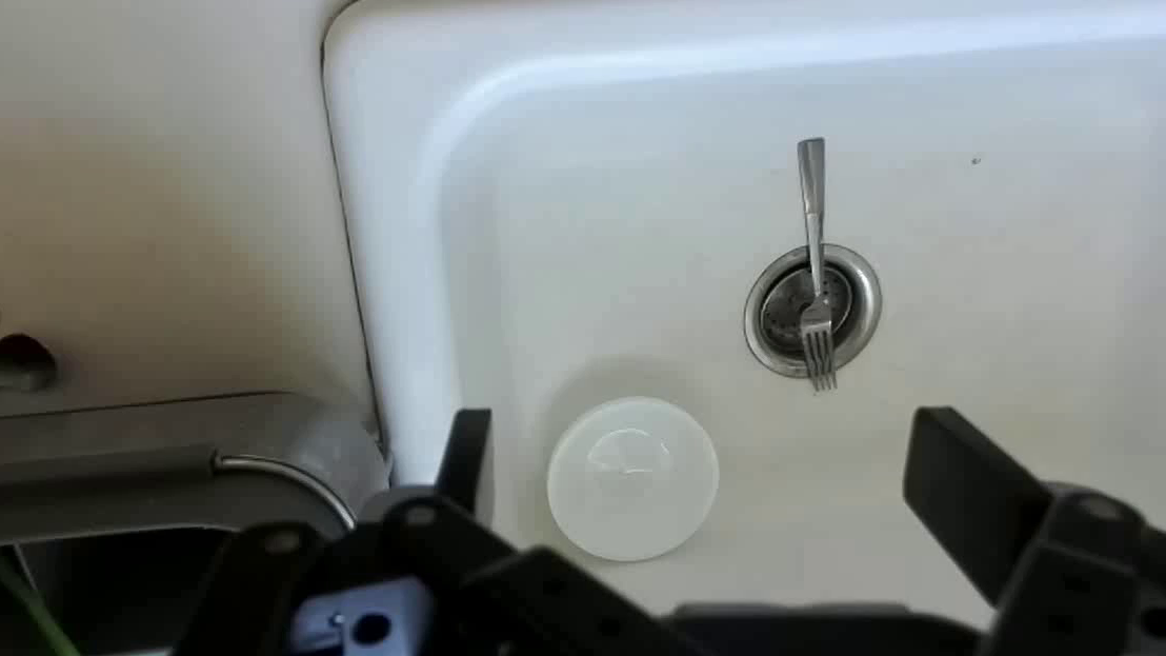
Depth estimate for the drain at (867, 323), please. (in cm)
63.8

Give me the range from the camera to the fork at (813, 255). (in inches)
24.1

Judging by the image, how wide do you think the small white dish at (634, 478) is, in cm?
14.2

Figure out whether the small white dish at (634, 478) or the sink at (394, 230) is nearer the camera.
sink

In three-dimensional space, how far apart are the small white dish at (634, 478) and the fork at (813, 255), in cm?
22.9

